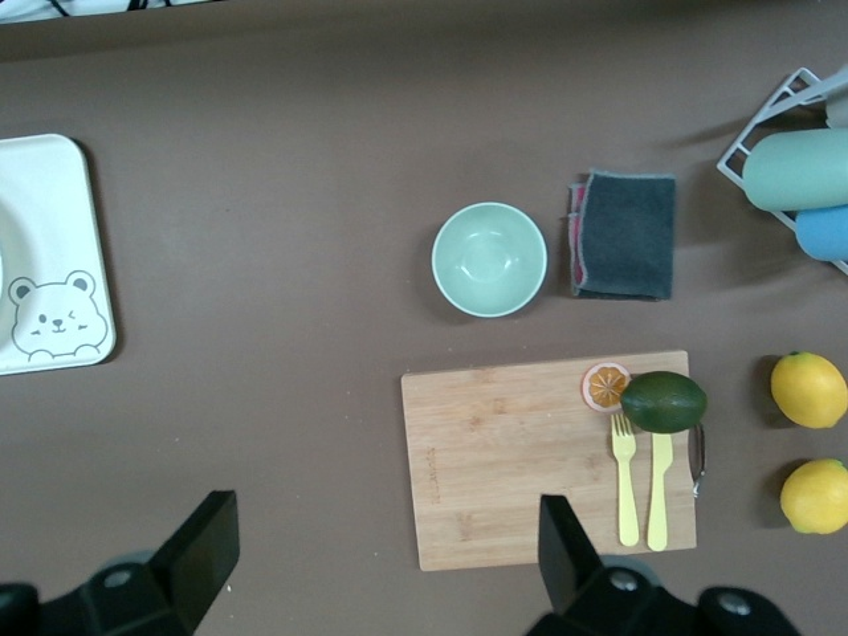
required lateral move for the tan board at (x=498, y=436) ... Right
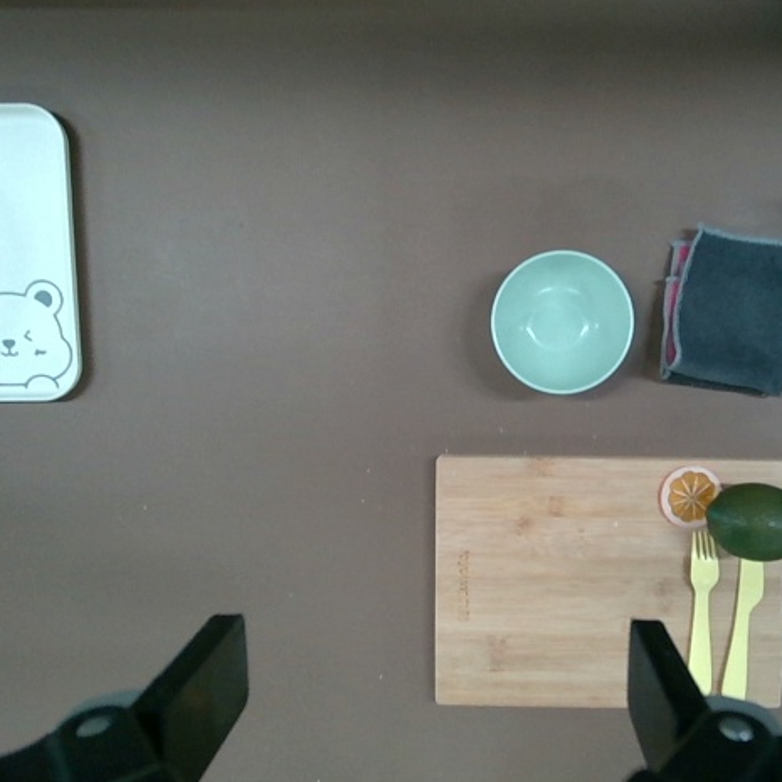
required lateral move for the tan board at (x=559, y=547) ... Right
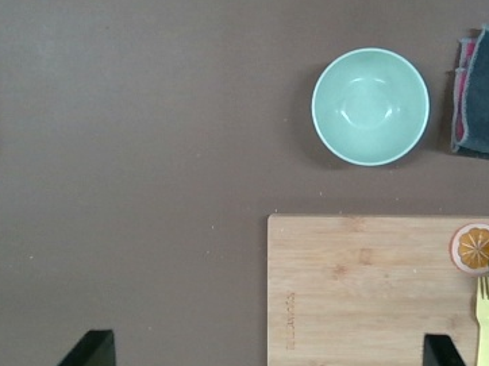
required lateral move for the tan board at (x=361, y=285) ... Right
